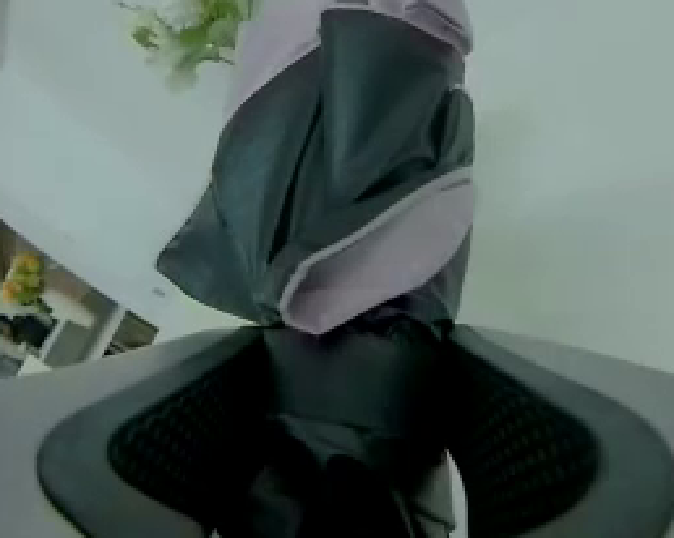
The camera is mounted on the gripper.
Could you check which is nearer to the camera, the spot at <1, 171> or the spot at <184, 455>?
the spot at <184, 455>
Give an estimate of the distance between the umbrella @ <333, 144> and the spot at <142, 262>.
860mm
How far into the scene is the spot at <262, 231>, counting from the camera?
101mm
